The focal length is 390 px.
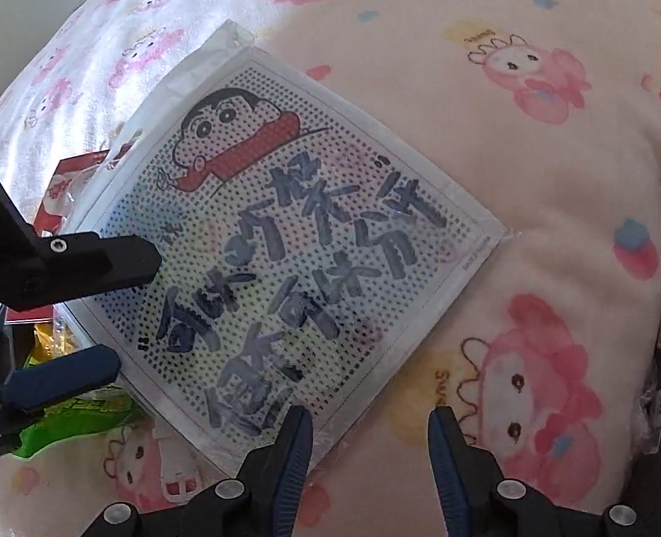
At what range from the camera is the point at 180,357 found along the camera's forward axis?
156mm

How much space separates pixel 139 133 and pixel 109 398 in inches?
5.54

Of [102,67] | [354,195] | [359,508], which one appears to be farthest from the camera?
[102,67]

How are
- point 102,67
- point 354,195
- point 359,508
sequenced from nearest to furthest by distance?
point 359,508 → point 354,195 → point 102,67

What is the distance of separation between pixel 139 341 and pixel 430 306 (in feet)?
0.43

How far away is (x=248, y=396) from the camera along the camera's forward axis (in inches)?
6.00

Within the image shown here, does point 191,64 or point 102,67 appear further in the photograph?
point 102,67

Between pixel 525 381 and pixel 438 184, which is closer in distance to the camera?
pixel 525 381

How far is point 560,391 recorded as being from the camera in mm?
134

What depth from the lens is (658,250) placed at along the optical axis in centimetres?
14.0

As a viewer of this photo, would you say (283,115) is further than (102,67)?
No

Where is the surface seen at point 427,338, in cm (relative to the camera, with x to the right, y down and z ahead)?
(4.1, 2.9, 15.6)

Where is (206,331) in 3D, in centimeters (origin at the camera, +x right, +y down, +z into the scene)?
(-5.4, 2.6, 15.8)

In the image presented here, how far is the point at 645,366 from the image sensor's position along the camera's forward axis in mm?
127

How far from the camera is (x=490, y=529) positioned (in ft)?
0.20

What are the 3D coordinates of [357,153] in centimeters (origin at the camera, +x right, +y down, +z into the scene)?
(1.2, -5.4, 17.5)

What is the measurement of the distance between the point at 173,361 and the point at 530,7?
12.78 inches

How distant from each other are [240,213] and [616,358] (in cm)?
17.9

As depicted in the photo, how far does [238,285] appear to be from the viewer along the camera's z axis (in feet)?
0.53

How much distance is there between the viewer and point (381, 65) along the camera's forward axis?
0.699 ft

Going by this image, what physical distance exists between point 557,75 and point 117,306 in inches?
10.65

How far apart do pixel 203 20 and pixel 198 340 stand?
307 millimetres

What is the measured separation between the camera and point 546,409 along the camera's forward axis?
13.4 cm
